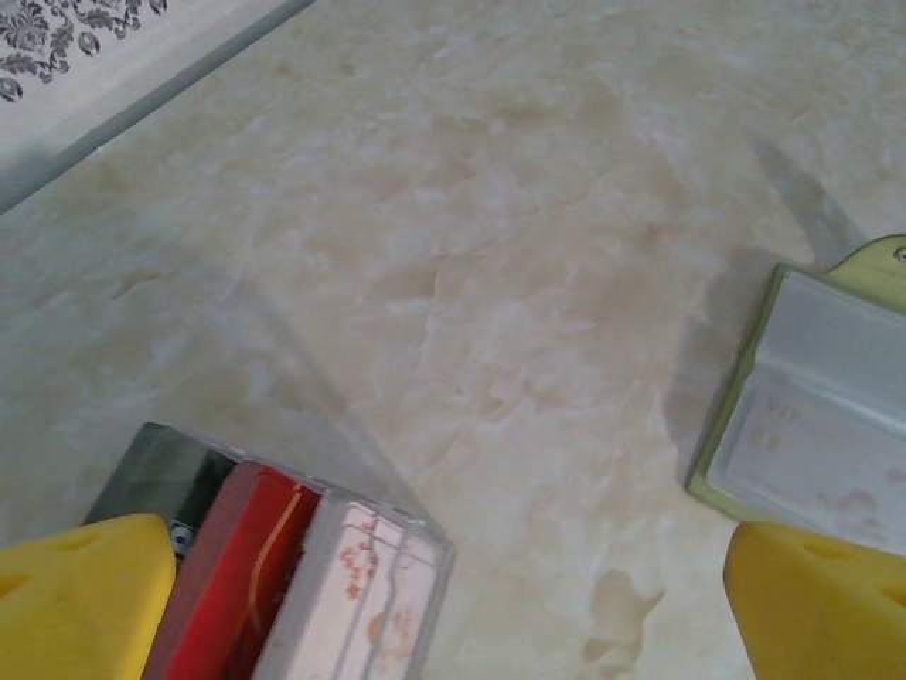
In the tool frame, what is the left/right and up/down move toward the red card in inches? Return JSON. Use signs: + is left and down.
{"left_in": 2.9, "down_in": 3.2}
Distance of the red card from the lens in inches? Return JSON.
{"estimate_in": 7.5}
